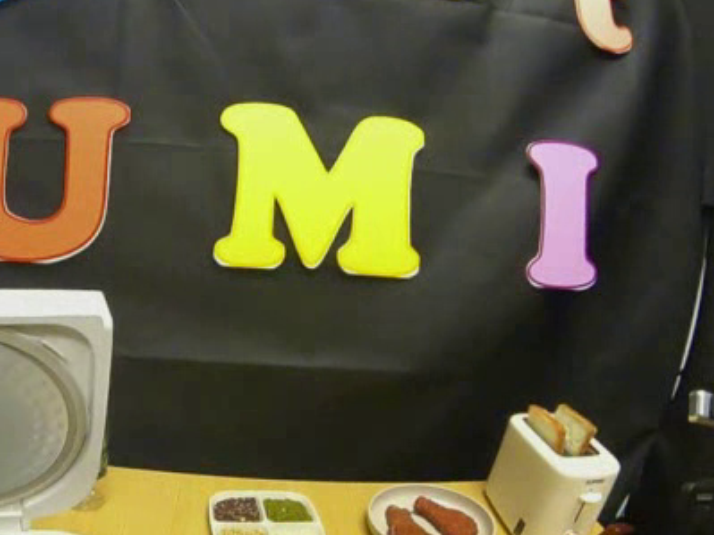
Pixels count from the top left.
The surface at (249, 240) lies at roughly 36.5 in from the camera.
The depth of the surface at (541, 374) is 42.8 in.
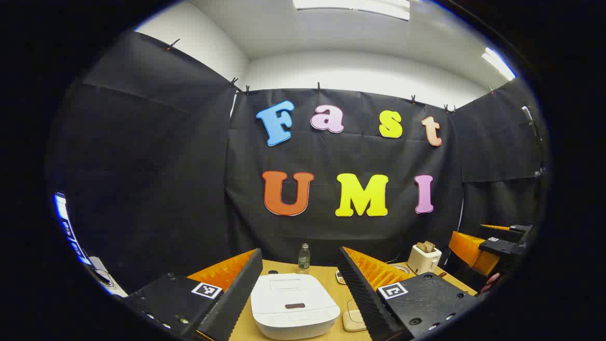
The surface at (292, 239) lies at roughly 37.8 in from the camera.
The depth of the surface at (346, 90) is 44.2 in.
